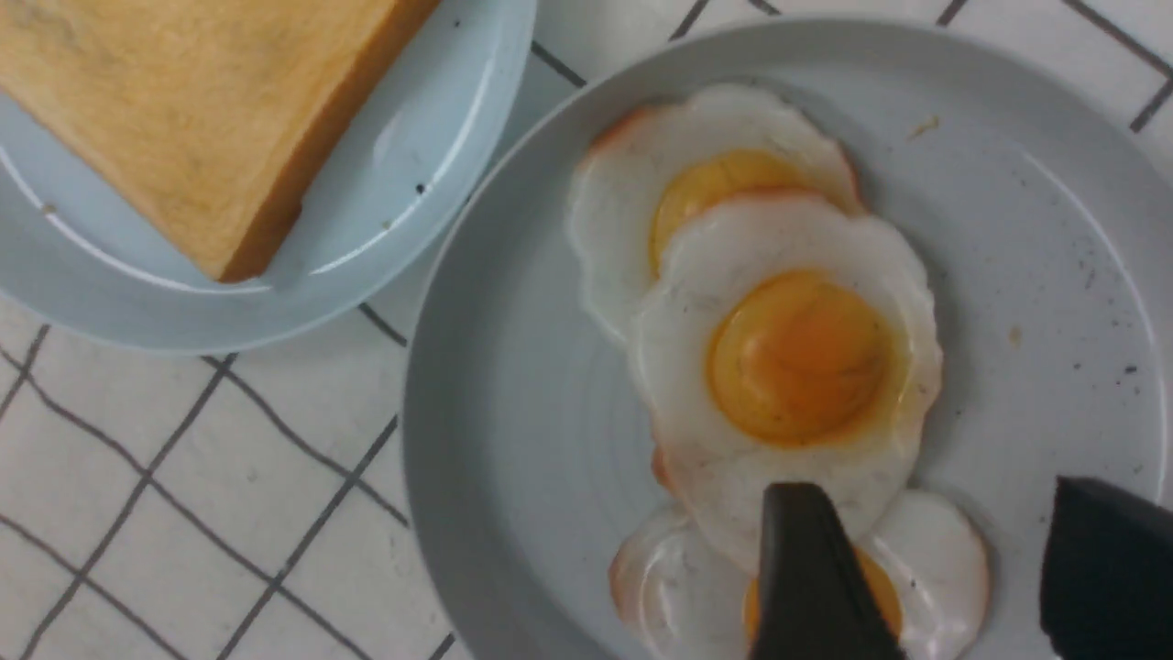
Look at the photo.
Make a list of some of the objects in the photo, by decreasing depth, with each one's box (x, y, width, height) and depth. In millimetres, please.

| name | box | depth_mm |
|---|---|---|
| light blue plate | [0, 0, 536, 354] | 227 |
| toast slice | [0, 0, 439, 282] | 202 |
| fried egg | [609, 490, 381, 170] | 197 |
| fried egg | [567, 84, 299, 262] | 194 |
| gray plate | [404, 19, 769, 641] | 190 |
| fried egg | [628, 191, 314, 381] | 181 |

